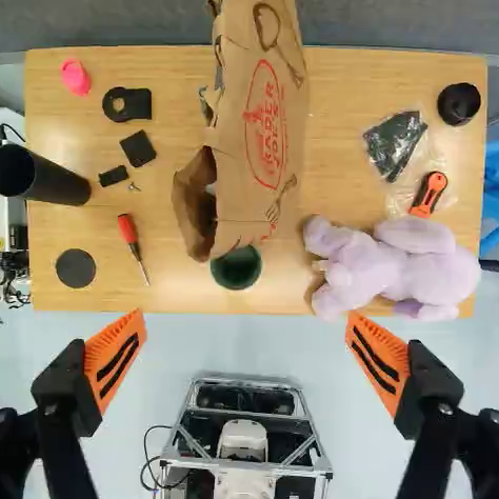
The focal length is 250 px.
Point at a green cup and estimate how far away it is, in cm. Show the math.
Position in the image: (237, 268)
Edges: (215, 281), (260, 257)
Apparent size = √((260 - 215)² + (281 - 257)²) = 51 px
Physical size ≈ 8.6 cm
Depth = focal length · physical size / apparent size = 250 · 8.6 / 51 = 42.2 cm
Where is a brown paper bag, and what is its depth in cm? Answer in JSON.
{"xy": [262, 135], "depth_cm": 38.8}
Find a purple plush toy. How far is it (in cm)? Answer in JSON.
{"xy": [394, 266], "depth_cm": 44.8}
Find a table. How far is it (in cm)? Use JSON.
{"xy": [341, 72], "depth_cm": 54.9}
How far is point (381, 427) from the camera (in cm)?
133.5
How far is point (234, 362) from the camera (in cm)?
130.6
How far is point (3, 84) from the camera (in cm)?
71.4
